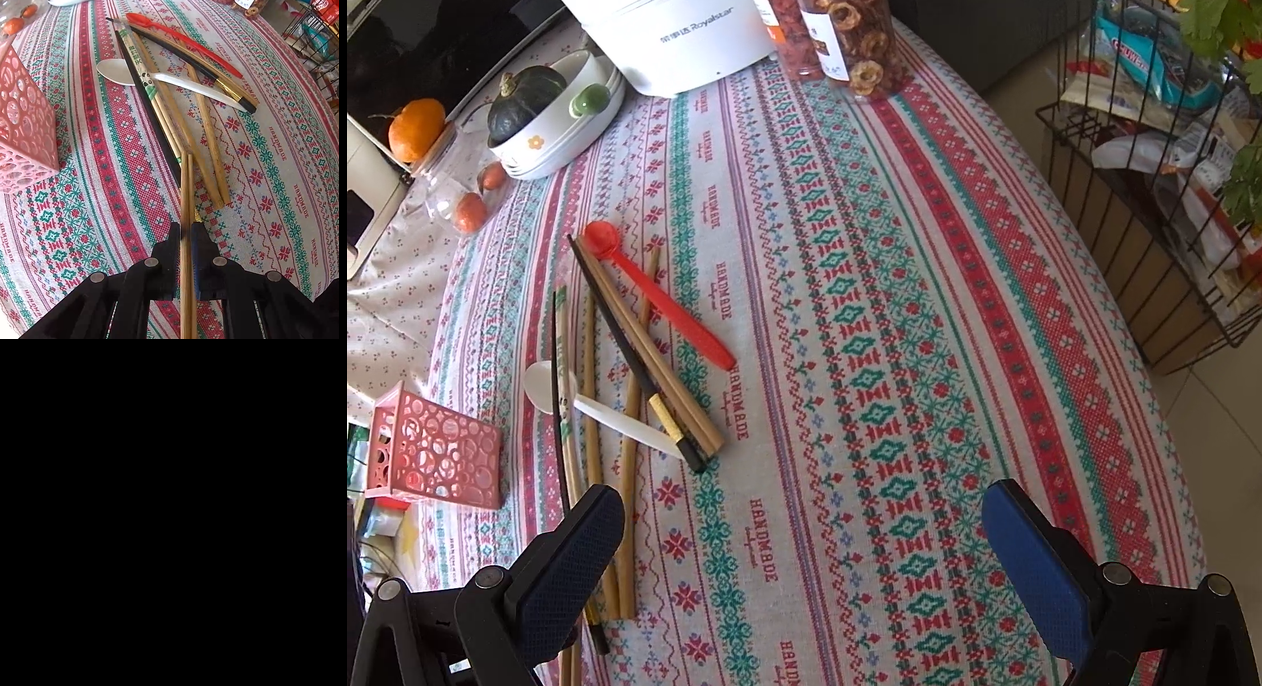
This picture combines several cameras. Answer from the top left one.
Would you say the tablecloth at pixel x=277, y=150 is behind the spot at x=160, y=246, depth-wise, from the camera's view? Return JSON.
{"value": true}
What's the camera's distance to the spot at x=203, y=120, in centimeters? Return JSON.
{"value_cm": 16.1}
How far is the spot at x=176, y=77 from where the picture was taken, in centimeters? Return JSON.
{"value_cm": 15.7}
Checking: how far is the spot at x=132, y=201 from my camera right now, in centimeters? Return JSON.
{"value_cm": 14.0}
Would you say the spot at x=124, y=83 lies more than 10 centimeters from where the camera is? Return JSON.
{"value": true}
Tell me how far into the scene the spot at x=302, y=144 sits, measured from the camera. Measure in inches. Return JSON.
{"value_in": 7.0}
